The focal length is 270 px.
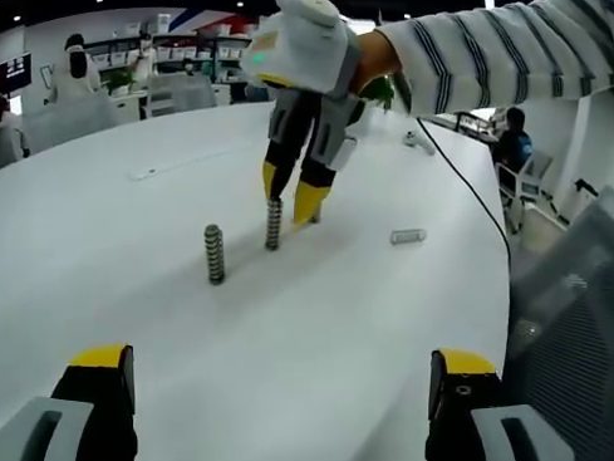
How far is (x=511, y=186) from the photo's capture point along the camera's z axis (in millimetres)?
2033

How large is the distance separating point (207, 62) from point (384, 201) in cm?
447.5

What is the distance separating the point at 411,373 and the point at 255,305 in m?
0.142

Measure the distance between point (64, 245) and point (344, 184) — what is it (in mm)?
448

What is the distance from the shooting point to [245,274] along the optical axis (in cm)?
24.8

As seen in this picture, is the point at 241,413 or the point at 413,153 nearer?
the point at 241,413

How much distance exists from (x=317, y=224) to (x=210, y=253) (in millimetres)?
160

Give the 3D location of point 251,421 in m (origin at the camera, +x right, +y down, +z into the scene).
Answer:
(-0.033, 0.121, 0.135)

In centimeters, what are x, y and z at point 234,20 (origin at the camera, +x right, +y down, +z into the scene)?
(-164.1, -508.6, 477.2)

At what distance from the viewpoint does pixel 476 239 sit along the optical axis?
364 mm

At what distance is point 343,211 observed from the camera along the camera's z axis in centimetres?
37.7

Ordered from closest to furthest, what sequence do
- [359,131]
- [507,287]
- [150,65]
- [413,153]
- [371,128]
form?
1. [507,287]
2. [413,153]
3. [359,131]
4. [371,128]
5. [150,65]

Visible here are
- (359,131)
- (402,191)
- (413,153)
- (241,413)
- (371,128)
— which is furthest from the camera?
(371,128)

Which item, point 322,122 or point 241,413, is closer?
point 241,413

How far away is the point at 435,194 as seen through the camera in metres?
0.492

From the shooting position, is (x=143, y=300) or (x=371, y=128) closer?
(x=143, y=300)

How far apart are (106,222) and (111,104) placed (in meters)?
1.016

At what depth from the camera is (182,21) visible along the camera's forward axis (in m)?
4.231

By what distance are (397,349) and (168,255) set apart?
0.239m

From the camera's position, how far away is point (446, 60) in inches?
7.03

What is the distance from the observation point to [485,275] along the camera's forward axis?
0.948 feet

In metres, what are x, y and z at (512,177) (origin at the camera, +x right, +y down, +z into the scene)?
(2.040, -0.511, 2.000)

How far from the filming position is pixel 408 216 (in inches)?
15.44
